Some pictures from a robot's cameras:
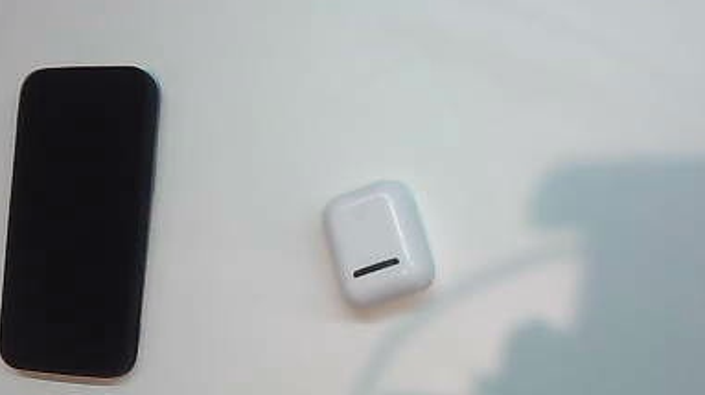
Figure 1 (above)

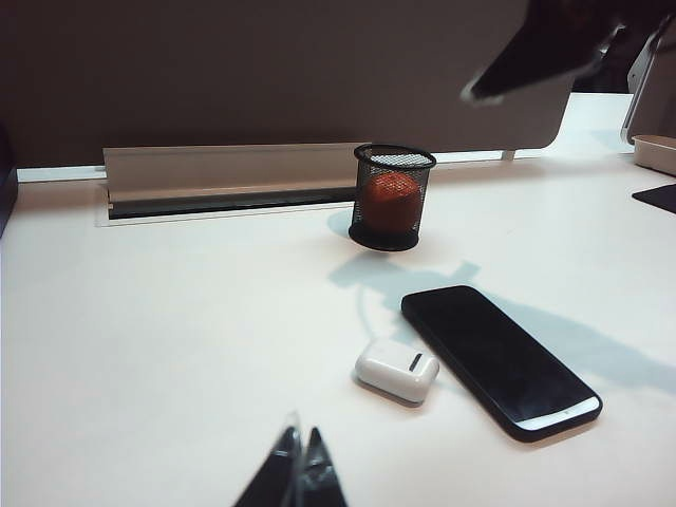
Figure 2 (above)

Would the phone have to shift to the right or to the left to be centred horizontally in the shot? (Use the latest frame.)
Left.
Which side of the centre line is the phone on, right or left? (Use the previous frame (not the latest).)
Left.
